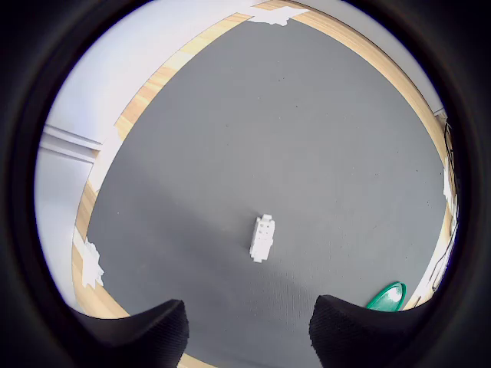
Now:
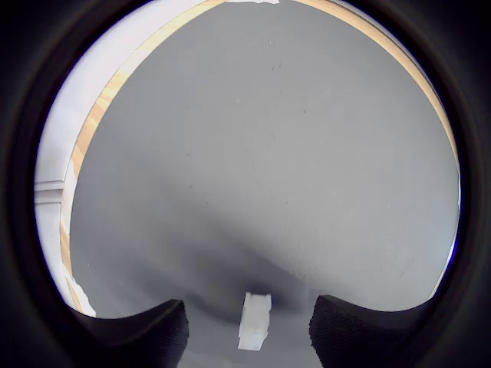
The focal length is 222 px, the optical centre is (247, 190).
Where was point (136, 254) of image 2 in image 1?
[178, 192]
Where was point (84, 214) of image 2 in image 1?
[128, 167]
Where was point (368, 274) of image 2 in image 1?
[342, 216]
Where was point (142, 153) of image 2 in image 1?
[193, 124]
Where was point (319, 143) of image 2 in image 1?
[304, 127]
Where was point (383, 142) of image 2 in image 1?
[348, 129]
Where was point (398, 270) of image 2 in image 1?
[370, 221]
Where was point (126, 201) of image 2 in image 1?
[177, 154]
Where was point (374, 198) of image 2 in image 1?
[340, 161]
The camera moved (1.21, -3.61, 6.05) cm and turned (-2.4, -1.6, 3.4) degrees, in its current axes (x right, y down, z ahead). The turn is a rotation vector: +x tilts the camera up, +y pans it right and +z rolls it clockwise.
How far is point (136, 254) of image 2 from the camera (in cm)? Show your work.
In image 1: (178, 192)
Lens distortion: too large to triangulate
Depth ≈ 9.4 cm
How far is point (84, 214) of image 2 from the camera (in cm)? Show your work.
In image 1: (128, 167)
Lens distortion: too large to triangulate
Depth ≈ 9.8 cm
